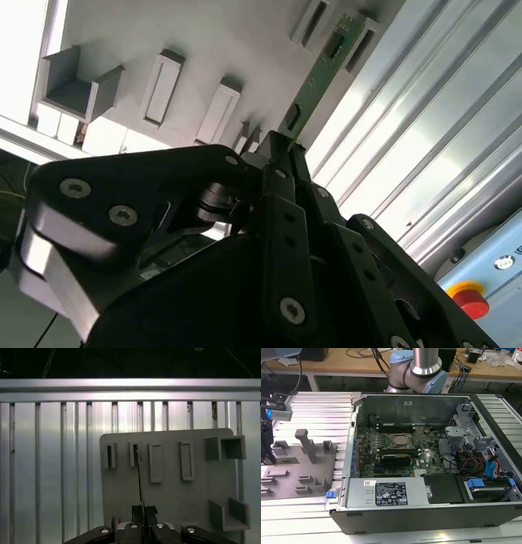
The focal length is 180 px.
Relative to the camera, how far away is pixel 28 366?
1.097 meters

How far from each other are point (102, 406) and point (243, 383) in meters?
0.231

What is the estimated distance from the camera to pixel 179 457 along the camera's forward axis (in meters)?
0.267

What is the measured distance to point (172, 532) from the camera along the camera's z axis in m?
0.108

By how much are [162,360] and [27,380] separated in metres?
1.014

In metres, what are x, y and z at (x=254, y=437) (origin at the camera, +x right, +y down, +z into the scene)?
(0.202, -0.014, 0.279)

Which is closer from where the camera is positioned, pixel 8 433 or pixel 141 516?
pixel 141 516

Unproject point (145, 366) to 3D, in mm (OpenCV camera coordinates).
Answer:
(99, -503, 1110)

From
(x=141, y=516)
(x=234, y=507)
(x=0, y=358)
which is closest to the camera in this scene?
(x=141, y=516)

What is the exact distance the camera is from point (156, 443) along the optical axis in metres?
0.258

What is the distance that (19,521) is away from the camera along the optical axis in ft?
0.888

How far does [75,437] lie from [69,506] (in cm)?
10.8

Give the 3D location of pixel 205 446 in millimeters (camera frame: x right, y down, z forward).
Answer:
(116, 1, 269)

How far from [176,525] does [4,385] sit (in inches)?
13.43

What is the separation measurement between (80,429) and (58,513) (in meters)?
0.135

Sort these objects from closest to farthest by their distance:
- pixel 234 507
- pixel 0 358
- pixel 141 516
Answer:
pixel 141 516 → pixel 234 507 → pixel 0 358

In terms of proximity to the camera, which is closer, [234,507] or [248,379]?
[234,507]

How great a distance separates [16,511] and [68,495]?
8.4 cm

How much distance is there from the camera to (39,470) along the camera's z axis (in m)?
0.274

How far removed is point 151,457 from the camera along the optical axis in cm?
25.9

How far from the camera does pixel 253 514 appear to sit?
275mm

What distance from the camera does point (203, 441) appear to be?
269 mm
